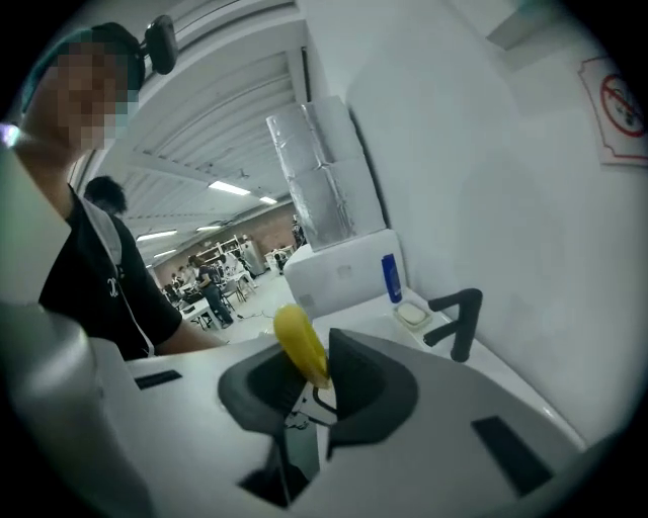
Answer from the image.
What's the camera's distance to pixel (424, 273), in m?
0.489 metres

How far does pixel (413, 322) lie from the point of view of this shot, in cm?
38.6 centimetres

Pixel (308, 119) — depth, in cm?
54.8 centimetres

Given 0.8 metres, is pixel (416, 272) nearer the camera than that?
yes

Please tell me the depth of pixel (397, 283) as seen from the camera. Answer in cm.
51.0 centimetres

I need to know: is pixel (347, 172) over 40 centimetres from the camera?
yes

